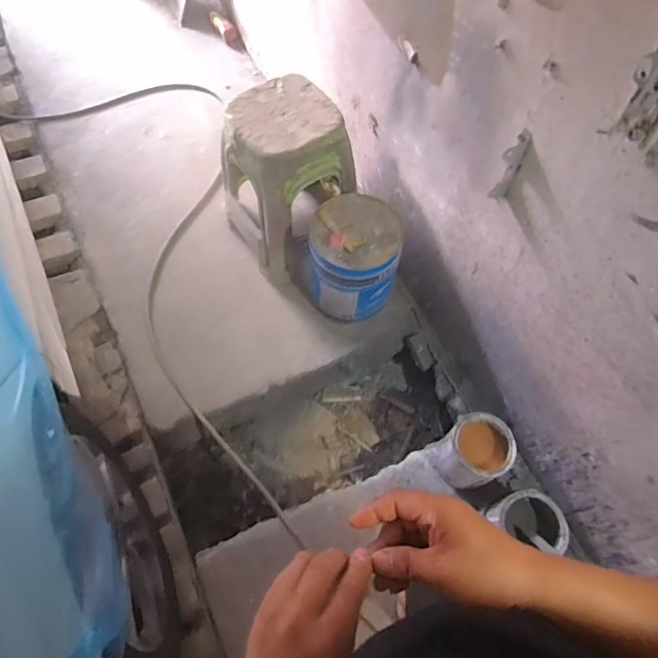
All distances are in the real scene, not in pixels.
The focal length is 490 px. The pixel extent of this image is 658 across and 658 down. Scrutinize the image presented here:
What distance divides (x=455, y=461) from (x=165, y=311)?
3.408ft

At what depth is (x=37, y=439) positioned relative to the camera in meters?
0.778

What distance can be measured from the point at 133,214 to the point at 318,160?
0.847 m

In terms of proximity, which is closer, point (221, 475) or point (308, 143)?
point (308, 143)

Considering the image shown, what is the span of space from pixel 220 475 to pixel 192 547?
0.231 meters

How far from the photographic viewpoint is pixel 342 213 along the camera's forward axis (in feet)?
4.631

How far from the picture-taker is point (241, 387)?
1.580 m

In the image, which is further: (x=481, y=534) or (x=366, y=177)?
(x=366, y=177)

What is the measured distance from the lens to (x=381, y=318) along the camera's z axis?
1.760 m

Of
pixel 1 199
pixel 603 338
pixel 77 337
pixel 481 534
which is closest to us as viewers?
pixel 481 534

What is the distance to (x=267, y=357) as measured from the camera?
161.2cm

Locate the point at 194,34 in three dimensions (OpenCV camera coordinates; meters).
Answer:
(-0.654, -1.431, 2.355)

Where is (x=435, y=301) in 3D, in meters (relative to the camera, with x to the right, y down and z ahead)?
(0.354, -0.091, 1.612)

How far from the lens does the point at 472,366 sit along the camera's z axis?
156.0 cm

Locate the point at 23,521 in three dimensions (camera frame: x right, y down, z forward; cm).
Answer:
(-40.2, 25.4, 63.9)

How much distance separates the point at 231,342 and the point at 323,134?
71.0 cm

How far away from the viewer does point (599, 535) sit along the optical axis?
125.9cm

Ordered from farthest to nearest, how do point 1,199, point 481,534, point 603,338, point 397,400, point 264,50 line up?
point 264,50, point 397,400, point 1,199, point 603,338, point 481,534

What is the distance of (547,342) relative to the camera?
112.9 centimetres

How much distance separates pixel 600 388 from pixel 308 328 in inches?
35.74

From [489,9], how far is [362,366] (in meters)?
1.094

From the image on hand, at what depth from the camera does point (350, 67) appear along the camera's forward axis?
140.8 centimetres

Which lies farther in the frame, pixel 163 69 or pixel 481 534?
pixel 163 69
